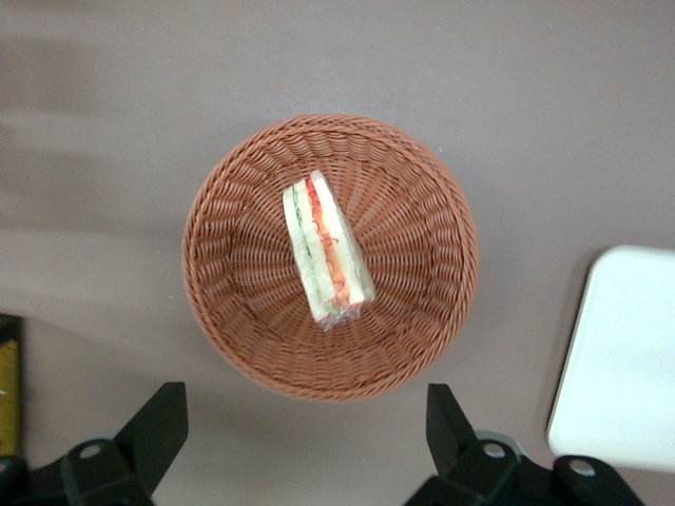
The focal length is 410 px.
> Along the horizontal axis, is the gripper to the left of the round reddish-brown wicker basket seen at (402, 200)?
Yes
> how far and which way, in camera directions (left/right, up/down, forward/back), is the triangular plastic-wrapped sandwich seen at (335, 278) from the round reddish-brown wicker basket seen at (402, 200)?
6.9 centimeters left, 7.8 centimeters down and 8.8 centimeters back
